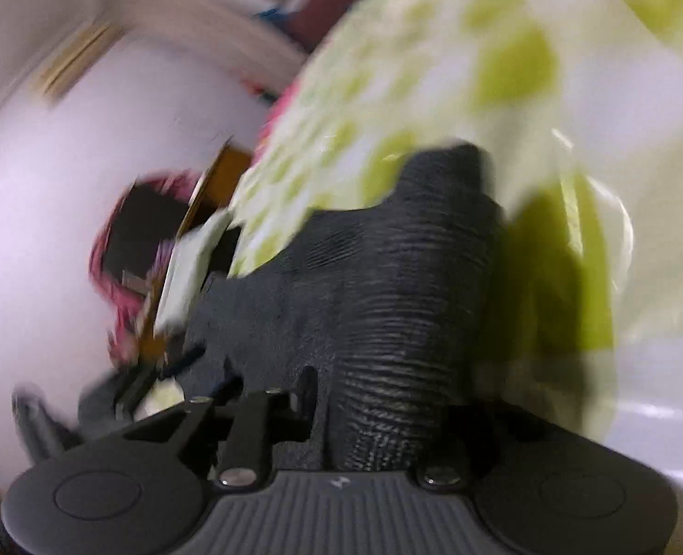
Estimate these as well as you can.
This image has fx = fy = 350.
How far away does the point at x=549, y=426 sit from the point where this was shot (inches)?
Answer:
3in
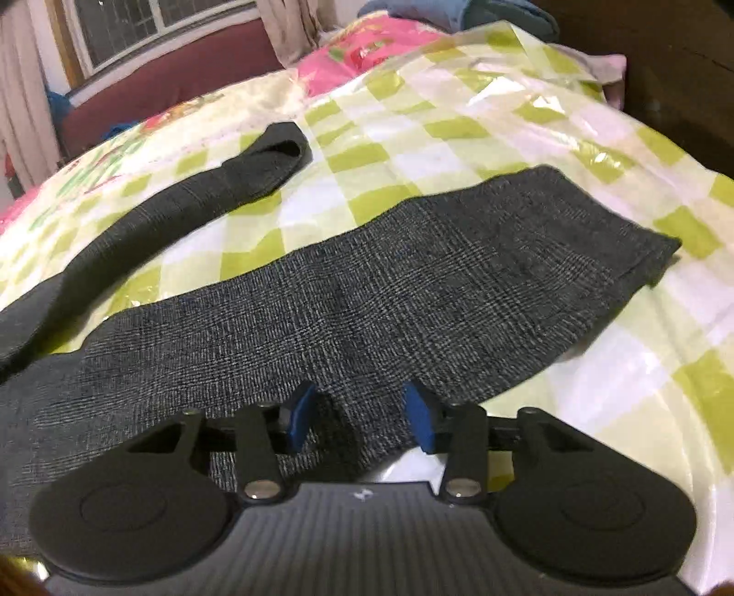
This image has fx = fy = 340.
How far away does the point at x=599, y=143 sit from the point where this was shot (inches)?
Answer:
10in
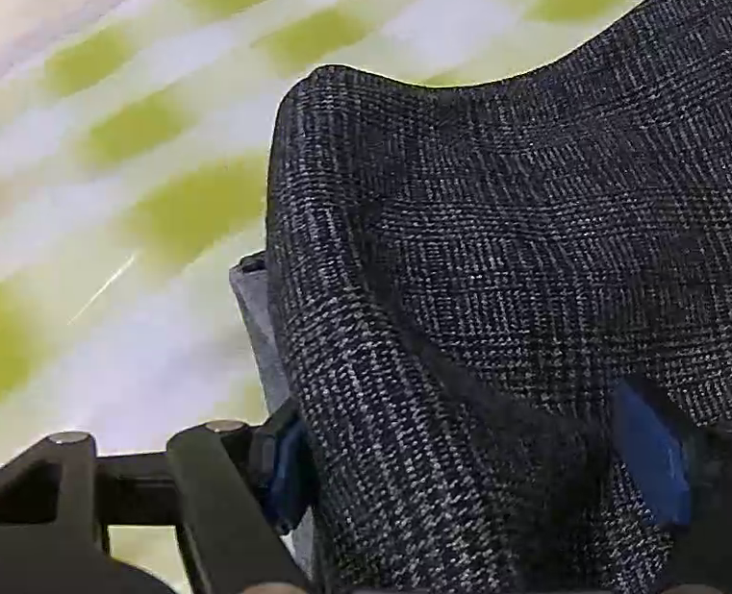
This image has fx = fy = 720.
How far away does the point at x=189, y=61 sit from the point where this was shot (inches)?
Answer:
15in
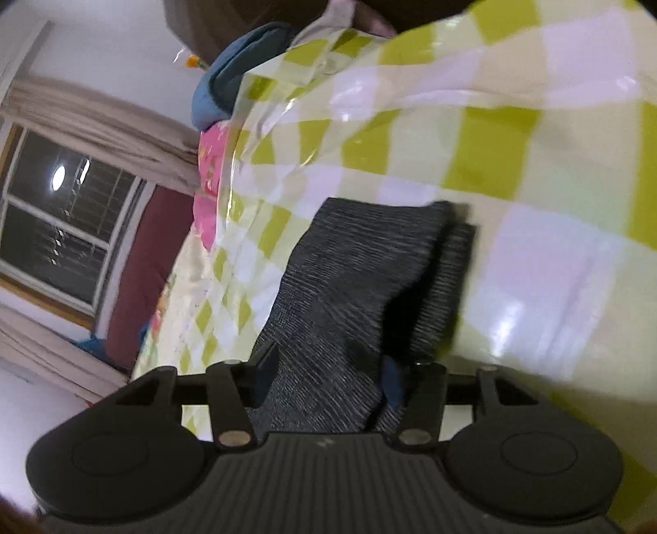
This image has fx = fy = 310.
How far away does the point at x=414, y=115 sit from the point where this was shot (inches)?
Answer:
7in
